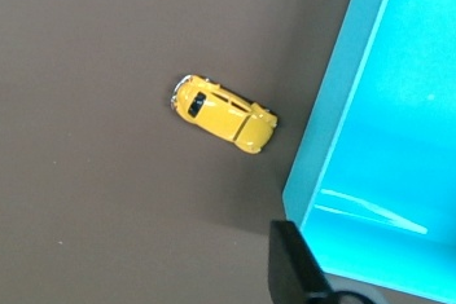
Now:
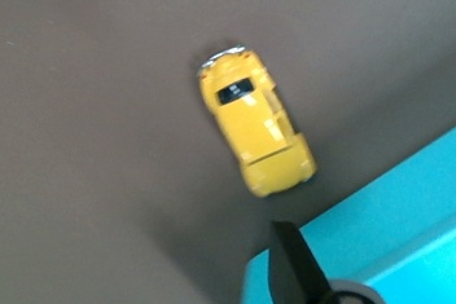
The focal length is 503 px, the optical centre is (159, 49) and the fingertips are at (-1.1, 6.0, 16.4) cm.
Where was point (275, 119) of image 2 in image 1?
[231, 104]
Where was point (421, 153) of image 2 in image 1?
[330, 63]
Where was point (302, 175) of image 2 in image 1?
[271, 125]
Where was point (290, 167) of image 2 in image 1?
[261, 126]
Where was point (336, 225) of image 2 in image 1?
[311, 137]
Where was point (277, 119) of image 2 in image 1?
[232, 104]
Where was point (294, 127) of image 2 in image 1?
[247, 100]
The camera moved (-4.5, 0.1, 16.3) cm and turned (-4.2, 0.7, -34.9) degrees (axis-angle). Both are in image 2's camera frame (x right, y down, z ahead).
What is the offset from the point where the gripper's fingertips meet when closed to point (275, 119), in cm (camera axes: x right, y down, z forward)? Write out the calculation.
Same point in image 1: (231, 104)
Lens distortion: small
Corrected for the turn = (231, 104) rotated by (4.2, -0.7, 34.9) degrees = (191, 98)
Shift in x = 191 − 275 = -84 px
Pixels from centre = 191 − 159 = 32 px
Depth = (focal length × move right − pixels from centre × move ahead) ÷ shift = (503 × (-4.5) − 32 × 16.3) ÷ (-84) = (-2263.5 − 521.6) ÷ (-84) = -2785.1 ÷ (-84) = 33.2 cm
Right of the camera = (x − centre x) × depth ÷ focal length = (275 − 159) × 33.2 ÷ 503 = 7.7 cm
Down from the camera = (y − centre y) × depth ÷ focal length = (119 − 49) × 33.2 ÷ 503 = 4.6 cm
Offset = (right, down, depth) − fingertips = (7.7, 4.6, 33.2) − (-1.1, 6.0, 16.4) = (8.8, -1.4, 16.8) cm
Is that point where the fingertips would close? no
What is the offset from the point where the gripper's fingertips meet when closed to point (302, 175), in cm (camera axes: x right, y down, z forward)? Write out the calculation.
Same point in image 1: (271, 125)
Lens distortion: small
Corrected for the turn = (271, 125) rotated by (4.2, -0.7, 34.9) degrees = (212, 137)
Shift in x = 212 − 302 = -90 px
Pixels from centre = 212 − 159 = 53 px
Depth = (focal length × move right − pixels from centre × move ahead) ÷ shift = (503 × (-4.5) − 53 × 16.3) ÷ (-90) = (-2263.5 − 863.9) ÷ (-90) = -3127.4 ÷ (-90) = 34.7 cm
Right of the camera = (x − centre x) × depth ÷ focal length = (302 − 159) × 34.7 ÷ 503 = 9.9 cm
Down from the camera = (y − centre y) × depth ÷ focal length = (175 − 49) × 34.7 ÷ 503 = 8.7 cm
Offset = (right, down, depth) − fingertips = (9.9, 8.7, 34.7) − (-1.1, 6.0, 16.4) = (11.0, 2.7, 18.3) cm
Is that point where the fingertips would close? no
